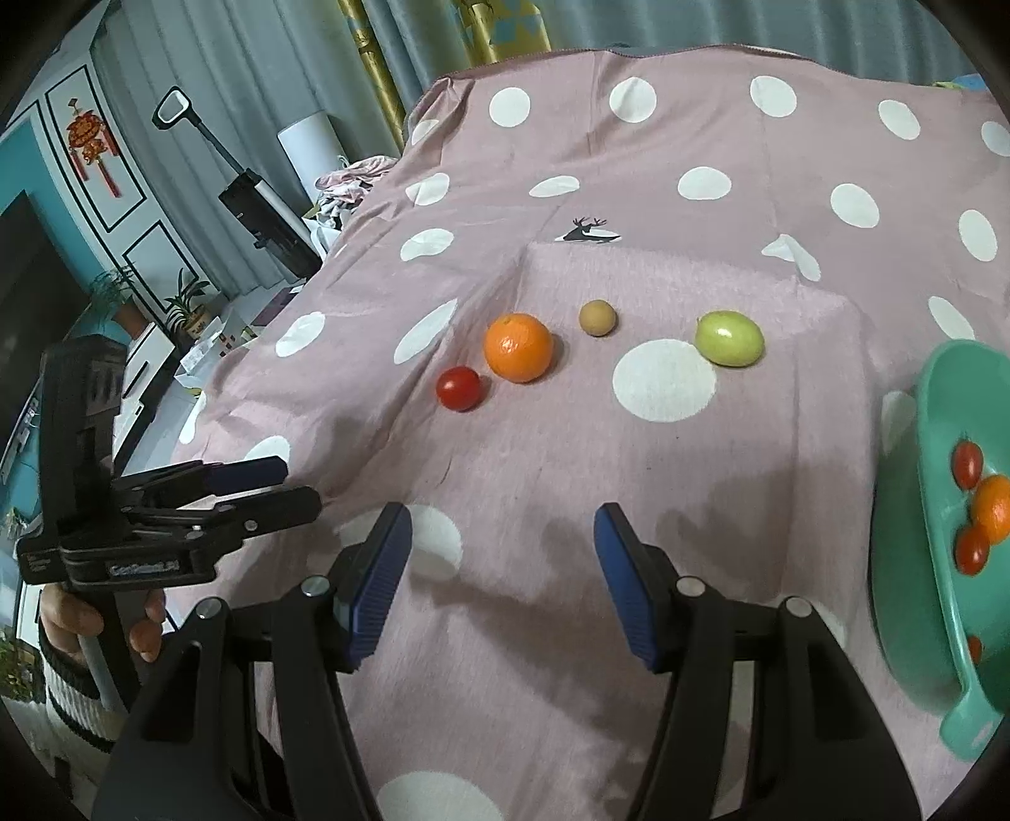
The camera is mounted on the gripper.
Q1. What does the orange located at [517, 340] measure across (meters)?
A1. 0.04 m.

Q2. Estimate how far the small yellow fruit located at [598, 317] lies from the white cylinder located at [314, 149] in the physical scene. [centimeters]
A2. 110 cm.

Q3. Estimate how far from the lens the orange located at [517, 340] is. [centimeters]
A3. 24 cm.

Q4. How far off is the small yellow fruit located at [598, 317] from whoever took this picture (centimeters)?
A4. 26 cm.

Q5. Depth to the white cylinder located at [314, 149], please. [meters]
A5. 0.83 m.

